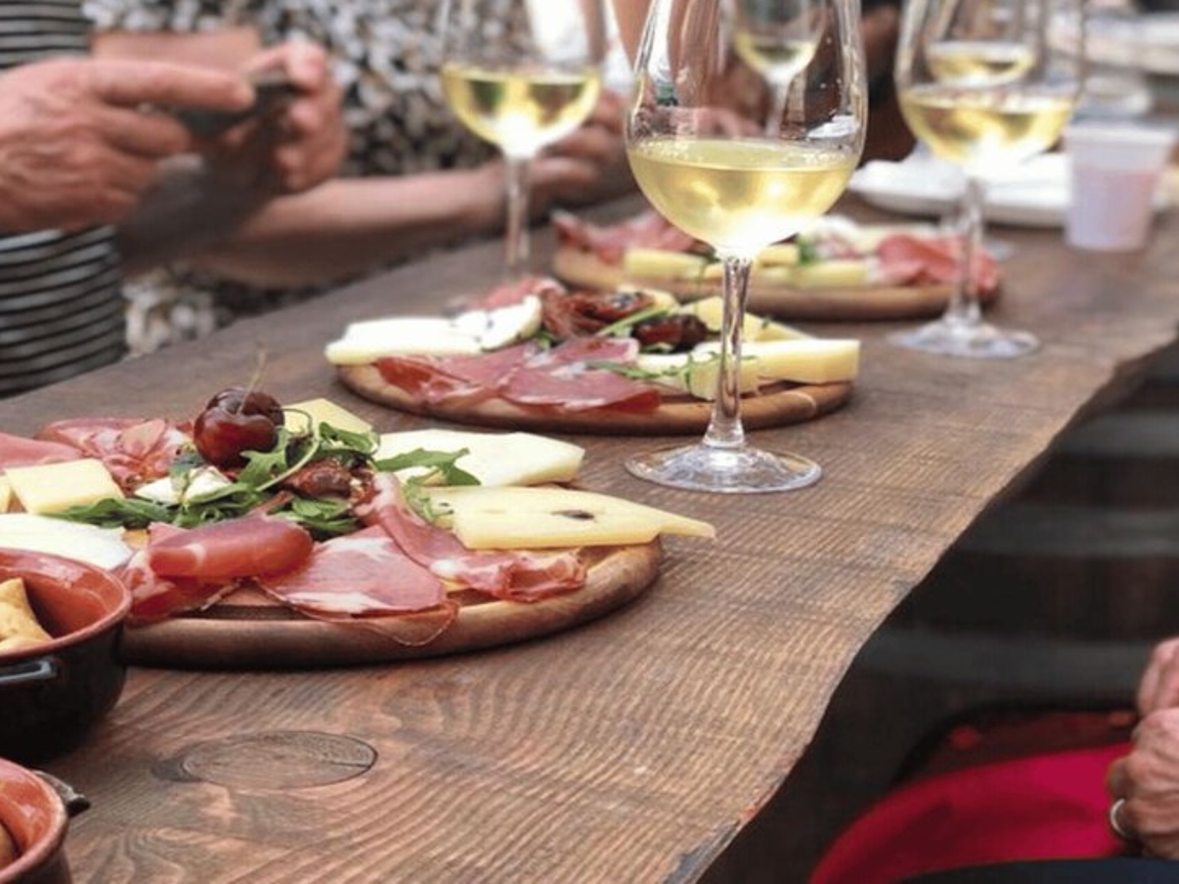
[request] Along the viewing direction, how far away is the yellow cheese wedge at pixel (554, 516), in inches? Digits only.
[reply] 46.0
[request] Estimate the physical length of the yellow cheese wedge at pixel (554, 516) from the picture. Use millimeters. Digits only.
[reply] 103
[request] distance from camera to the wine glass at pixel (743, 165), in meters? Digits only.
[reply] 1.270
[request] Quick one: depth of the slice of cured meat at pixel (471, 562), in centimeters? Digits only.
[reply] 112.5
